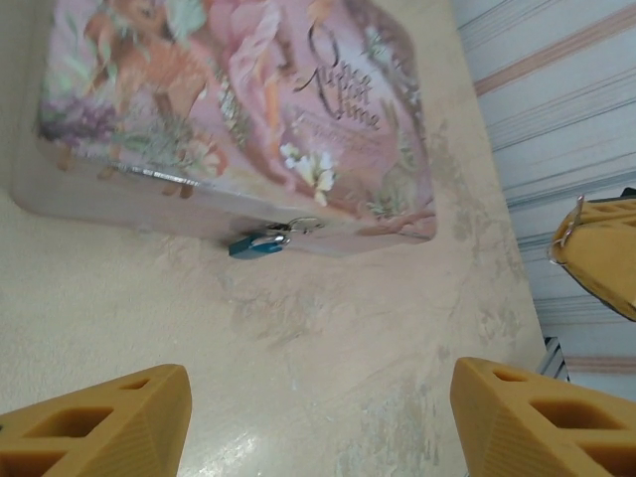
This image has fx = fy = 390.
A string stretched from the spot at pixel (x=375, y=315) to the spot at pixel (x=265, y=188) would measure 20.9 cm.
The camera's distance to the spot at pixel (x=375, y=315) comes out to 34.8 cm.
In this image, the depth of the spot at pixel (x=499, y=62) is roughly 67.9 cm.
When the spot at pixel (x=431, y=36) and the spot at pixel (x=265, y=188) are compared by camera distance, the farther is the spot at pixel (x=431, y=36).
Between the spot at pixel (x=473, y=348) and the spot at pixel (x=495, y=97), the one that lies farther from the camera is the spot at pixel (x=495, y=97).
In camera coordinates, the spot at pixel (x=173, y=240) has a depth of 23.1 cm.
